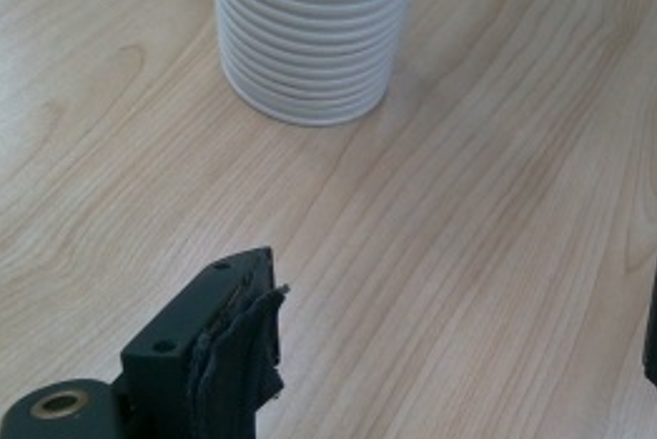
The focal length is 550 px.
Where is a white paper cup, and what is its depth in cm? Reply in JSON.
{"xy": [307, 26], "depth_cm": 18.3}
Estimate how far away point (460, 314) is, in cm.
19.9
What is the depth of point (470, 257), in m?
0.211
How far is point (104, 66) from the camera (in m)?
0.217
